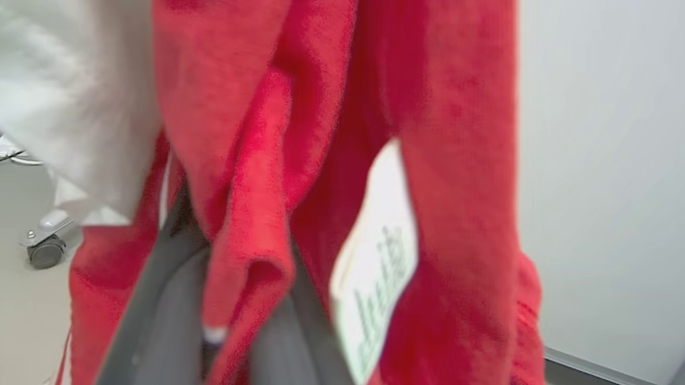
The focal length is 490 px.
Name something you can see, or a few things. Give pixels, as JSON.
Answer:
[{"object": "white tag", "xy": [375, 271]}]

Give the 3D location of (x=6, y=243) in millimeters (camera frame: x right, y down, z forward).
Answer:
(-634, 105, 815)

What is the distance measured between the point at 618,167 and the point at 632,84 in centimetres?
9.5

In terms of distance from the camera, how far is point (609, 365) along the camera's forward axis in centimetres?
73.7

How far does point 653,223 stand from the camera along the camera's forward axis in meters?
0.631

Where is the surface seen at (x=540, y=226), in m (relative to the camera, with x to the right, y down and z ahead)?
(0.238, 0.039, 0.671)

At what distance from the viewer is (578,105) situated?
1.939 feet

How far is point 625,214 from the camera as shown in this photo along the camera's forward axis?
0.635m

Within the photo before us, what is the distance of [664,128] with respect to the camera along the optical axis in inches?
22.80

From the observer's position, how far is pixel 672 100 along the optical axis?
56.4 centimetres

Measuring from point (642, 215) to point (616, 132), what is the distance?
0.347ft

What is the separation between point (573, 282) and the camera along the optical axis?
69.4 cm

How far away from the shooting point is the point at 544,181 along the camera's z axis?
2.110 feet
